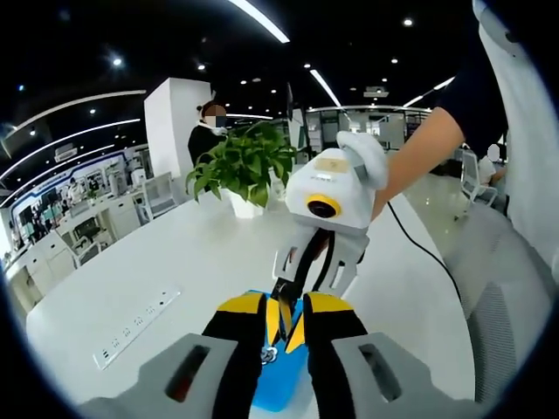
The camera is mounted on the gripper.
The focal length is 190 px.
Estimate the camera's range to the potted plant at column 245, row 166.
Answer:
0.53m
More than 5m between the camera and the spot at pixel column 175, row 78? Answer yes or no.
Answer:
no
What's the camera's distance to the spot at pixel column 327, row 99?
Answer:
4.89m
